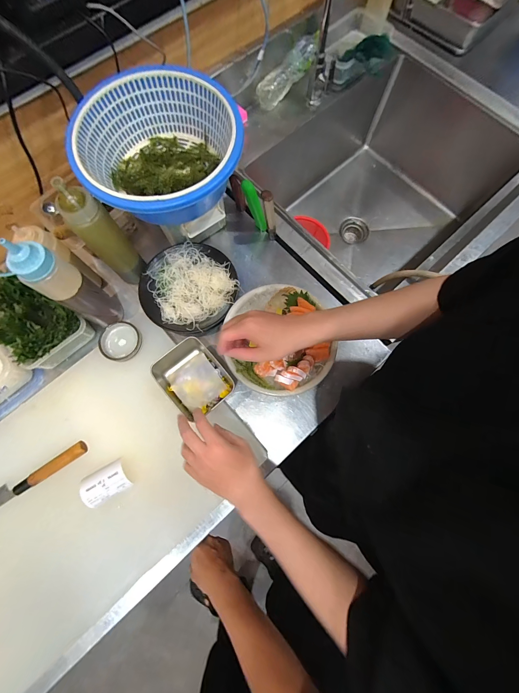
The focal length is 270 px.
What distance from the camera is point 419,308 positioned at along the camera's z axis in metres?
0.369

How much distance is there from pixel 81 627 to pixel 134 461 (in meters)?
0.261

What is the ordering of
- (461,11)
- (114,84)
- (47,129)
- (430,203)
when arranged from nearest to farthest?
(114,84) → (47,129) → (461,11) → (430,203)

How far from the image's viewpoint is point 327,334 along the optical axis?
15.11 inches

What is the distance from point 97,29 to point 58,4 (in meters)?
0.053

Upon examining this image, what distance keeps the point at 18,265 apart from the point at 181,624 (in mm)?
1447

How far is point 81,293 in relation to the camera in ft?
1.627

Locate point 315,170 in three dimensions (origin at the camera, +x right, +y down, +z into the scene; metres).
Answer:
(0.217, -0.677, 1.052)

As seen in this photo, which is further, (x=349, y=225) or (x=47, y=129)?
(x=349, y=225)

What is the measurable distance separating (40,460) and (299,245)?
685 millimetres

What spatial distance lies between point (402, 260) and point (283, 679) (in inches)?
42.04

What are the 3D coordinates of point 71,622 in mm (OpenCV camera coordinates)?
(-316, 463, 460)

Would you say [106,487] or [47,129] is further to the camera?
[47,129]

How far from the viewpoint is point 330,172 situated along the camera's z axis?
1.097m

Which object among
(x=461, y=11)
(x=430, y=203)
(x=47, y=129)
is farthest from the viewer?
(x=430, y=203)

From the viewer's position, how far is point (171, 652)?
1090 millimetres

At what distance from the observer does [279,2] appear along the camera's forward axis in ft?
2.068

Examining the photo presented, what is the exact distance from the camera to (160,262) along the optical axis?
23.91 inches

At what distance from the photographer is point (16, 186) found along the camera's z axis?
0.561 metres

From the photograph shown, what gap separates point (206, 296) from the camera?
59.0 centimetres

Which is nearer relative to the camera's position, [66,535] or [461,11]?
[66,535]

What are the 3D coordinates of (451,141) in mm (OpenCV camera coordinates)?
(675, -719, 962)

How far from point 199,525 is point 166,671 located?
112.2 centimetres
